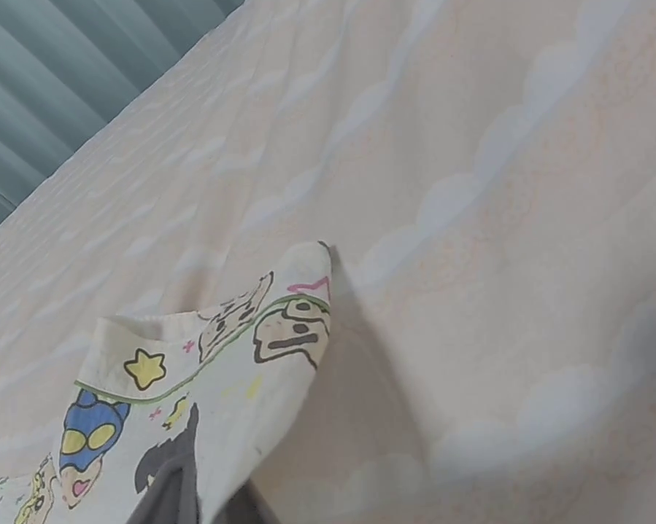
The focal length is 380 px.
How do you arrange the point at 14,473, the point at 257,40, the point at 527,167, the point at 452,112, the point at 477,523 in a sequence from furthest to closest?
the point at 257,40
the point at 14,473
the point at 452,112
the point at 527,167
the point at 477,523

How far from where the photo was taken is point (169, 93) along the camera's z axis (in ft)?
2.03

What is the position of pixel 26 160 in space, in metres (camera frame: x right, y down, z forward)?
(-1.145, -0.415, 1.128)

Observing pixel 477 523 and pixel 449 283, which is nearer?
pixel 477 523

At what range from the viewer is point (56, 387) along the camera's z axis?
0.747 feet

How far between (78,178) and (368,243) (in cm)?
73.2

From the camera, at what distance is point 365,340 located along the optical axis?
0.452 ft

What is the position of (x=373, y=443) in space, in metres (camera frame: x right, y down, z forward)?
(0.017, 0.056, 0.117)

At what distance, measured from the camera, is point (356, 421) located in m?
0.12

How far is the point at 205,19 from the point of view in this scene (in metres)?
1.11

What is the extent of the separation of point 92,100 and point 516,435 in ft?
4.85

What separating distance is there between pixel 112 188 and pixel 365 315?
0.46 metres

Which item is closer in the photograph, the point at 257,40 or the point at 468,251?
the point at 468,251

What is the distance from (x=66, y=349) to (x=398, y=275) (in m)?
0.27

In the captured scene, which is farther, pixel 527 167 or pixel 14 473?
pixel 14 473

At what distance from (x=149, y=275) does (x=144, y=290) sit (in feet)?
0.05

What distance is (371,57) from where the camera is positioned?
0.20 meters

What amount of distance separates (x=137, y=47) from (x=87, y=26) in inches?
7.46

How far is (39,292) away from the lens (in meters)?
0.37

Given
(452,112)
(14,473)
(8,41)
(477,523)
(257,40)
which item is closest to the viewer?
(477,523)

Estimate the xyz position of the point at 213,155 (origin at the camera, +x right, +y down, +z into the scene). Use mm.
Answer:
(-95, -93, 311)

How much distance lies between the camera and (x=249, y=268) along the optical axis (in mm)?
195

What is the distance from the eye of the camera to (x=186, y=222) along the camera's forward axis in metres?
0.27
